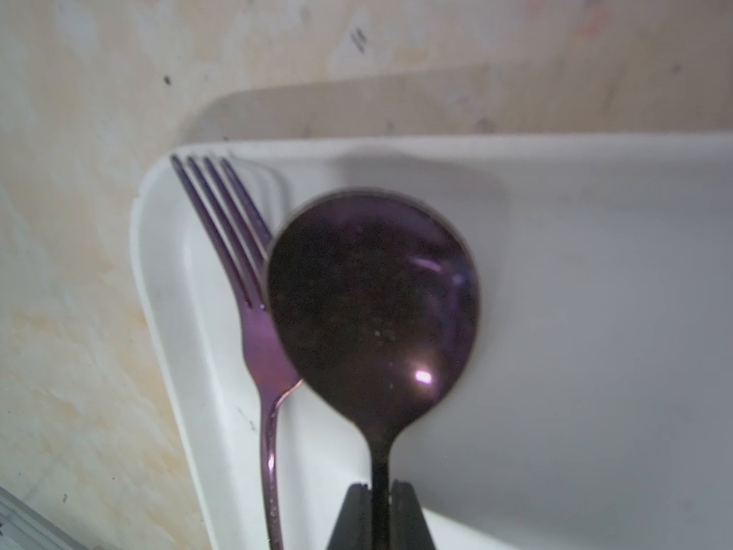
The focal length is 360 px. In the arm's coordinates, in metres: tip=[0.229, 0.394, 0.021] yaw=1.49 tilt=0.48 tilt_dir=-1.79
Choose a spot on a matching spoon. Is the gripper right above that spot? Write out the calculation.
Matching spoon: pixel (373, 298)
Spot straight below the gripper: (406, 482)
Error right in the picture ≈ -0.006 m
Error up in the picture ≈ 0.051 m
Picture right, in the arm's axes = (cos(yaw), sin(yaw)) = (cos(1.49), sin(1.49)) = (0.081, 0.997)
Picture up, in the arm's axes = (-sin(yaw), cos(yaw)) = (-0.997, 0.081)
Move = error right × picture right + error up × picture up = -0.006 × (0.081, 0.997) + 0.051 × (-0.997, 0.081) = (-0.051, -0.002) m
Target = tip + move = (0.229, 0.394) + (-0.051, -0.002) = (0.178, 0.392) m
Length of the move = √((-0.051)² + (-0.002)²) = 0.051 m
Lined up (within 0.02 m)? 0.051 ≥ 0.02, so no
